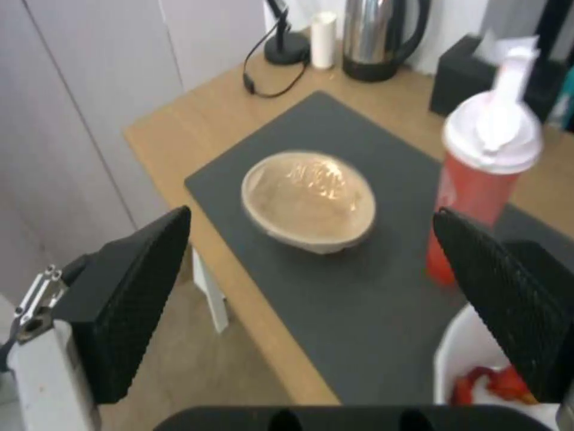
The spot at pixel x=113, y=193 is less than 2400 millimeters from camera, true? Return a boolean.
True
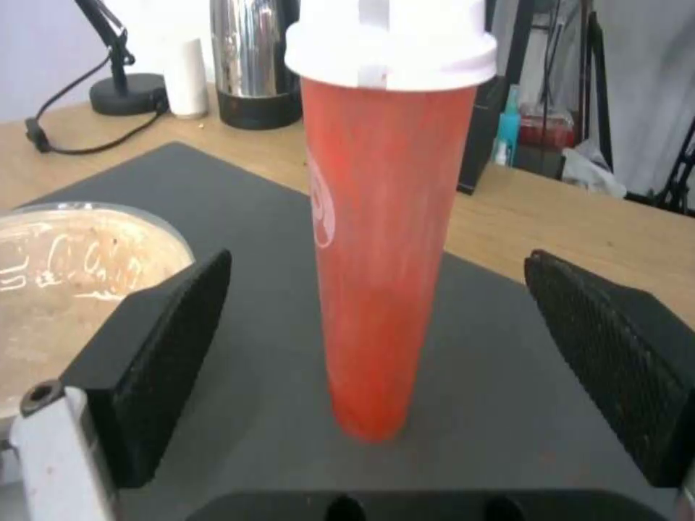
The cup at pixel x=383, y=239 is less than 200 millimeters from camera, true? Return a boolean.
True
